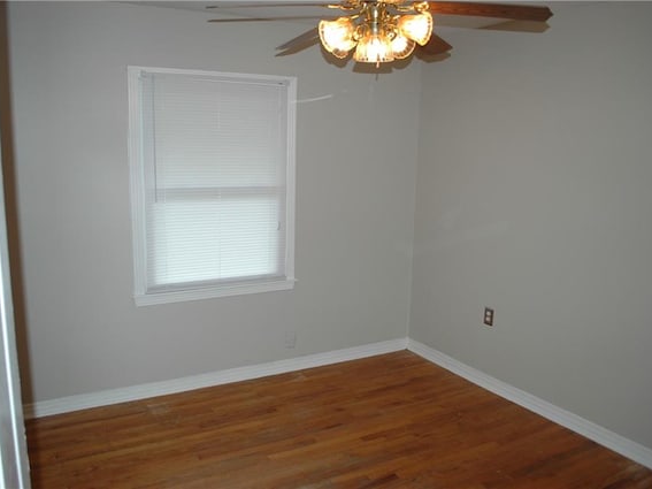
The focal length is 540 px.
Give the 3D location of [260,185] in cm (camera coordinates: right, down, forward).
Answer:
(-44, -39, 361)

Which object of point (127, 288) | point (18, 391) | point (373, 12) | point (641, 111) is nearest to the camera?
point (18, 391)

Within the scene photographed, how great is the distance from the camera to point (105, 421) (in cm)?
313

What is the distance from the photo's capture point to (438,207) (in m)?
4.00

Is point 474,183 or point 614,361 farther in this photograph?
point 474,183

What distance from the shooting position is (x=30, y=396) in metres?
3.12

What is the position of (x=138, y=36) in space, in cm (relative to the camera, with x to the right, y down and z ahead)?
(-108, -120, 308)

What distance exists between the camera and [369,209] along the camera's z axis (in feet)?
13.2

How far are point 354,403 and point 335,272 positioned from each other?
971 millimetres

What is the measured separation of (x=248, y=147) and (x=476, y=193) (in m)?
1.56

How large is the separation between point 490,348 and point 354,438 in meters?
1.22

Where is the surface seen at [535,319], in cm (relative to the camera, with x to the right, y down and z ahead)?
(129, 46, 336)

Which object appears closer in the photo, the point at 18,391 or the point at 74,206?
the point at 18,391

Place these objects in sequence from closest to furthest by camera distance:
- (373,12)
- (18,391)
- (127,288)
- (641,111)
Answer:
(18,391) → (373,12) → (641,111) → (127,288)

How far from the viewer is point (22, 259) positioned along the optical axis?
9.73 ft

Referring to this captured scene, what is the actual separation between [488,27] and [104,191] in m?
2.58

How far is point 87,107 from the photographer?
9.85 feet

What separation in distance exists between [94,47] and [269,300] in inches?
75.1

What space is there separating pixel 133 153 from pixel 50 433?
1.65 metres

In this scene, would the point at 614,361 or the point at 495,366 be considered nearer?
the point at 614,361

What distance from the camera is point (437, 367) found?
4057mm

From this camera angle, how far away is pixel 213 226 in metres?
3.49

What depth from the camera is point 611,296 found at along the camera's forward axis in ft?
9.64
